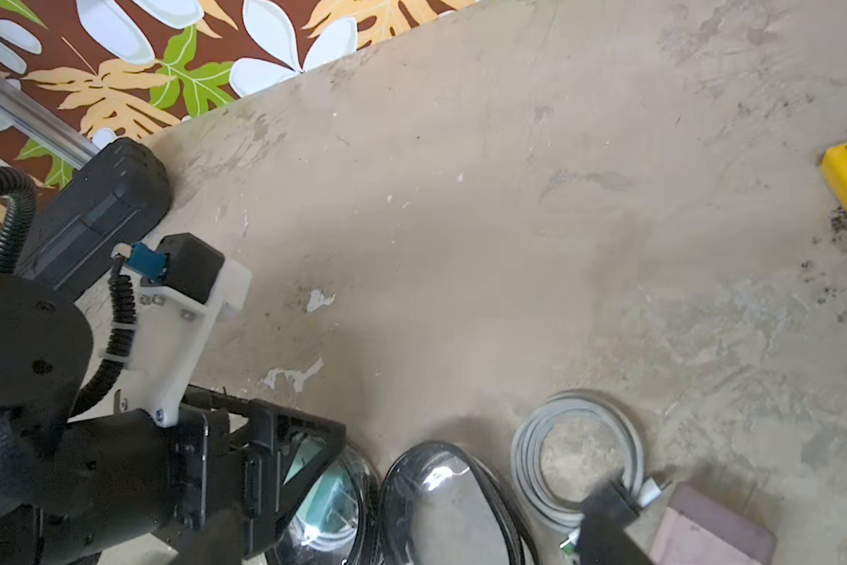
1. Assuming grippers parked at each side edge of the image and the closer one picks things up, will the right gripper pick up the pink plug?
yes
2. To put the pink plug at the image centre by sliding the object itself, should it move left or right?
left
